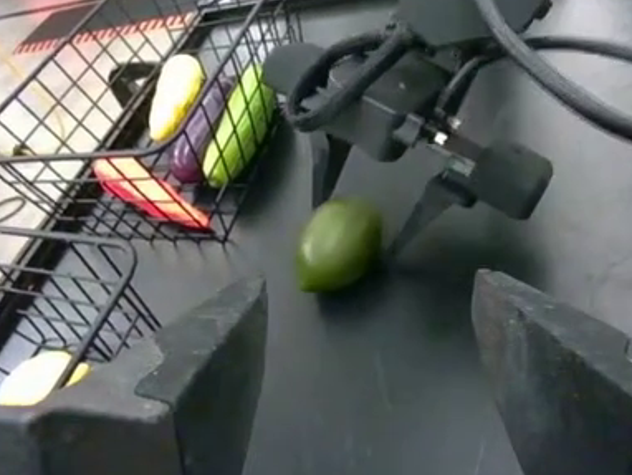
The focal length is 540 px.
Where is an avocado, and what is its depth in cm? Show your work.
Position in the image: (339, 245)
Opposite edges: (339, 199), (339, 288)
Span in the image = 288 - 199 = 89 px
Physical span ≈ 6.1 cm
Distance = focal length * physical span / span in the image = 540 * 6.1 / 89 = 37.0 cm
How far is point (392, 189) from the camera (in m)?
0.422
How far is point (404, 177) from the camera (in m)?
0.426
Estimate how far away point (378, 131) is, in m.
0.271
